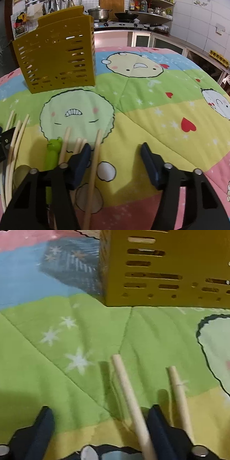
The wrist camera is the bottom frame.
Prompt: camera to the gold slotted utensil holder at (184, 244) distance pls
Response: 0.144m.

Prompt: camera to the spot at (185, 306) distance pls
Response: 0.193m.

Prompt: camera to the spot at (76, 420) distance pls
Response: 0.116m.

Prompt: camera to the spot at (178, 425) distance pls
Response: 0.118m.

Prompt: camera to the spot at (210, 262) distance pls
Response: 0.157m.

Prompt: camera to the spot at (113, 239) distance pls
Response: 0.137m.

